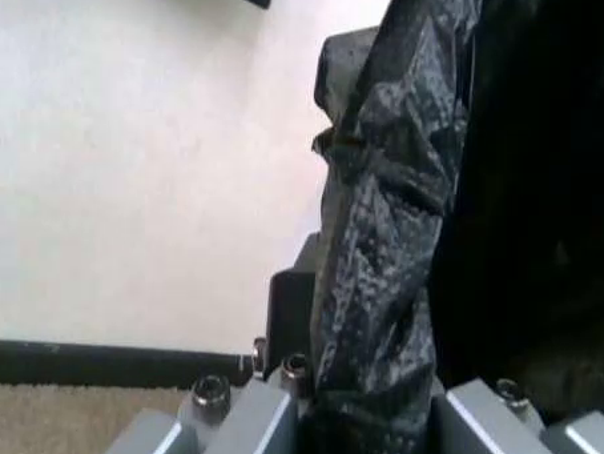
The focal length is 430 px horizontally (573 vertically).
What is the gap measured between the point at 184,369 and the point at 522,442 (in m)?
0.555

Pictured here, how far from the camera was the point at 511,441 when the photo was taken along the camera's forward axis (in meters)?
0.073

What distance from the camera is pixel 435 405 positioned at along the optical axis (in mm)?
87

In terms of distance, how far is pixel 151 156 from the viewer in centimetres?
42.5

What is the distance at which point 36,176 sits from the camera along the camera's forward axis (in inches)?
15.74

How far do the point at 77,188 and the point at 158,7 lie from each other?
157mm

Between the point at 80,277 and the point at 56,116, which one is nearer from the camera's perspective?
the point at 56,116

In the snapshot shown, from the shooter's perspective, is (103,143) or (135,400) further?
(135,400)

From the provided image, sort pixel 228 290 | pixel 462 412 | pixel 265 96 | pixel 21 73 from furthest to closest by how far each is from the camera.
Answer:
pixel 228 290
pixel 265 96
pixel 21 73
pixel 462 412

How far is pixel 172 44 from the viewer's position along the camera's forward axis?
38.3cm

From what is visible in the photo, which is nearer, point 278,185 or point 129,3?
point 129,3

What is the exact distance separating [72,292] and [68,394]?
119mm

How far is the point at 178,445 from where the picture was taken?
78mm

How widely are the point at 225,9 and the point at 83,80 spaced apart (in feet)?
0.433

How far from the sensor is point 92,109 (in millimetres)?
387

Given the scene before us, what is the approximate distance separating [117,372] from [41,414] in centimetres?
9.1

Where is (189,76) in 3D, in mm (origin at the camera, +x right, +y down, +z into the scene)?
(-103, -103, 400)

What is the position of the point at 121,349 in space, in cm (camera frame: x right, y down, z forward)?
(-22.9, 11.7, 53.6)

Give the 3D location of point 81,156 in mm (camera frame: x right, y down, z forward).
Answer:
(-208, -49, 404)

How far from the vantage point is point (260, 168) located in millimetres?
470

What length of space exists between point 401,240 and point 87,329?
51.1cm

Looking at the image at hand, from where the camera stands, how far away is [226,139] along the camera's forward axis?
0.441 m

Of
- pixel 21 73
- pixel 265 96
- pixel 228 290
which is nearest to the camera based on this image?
pixel 21 73
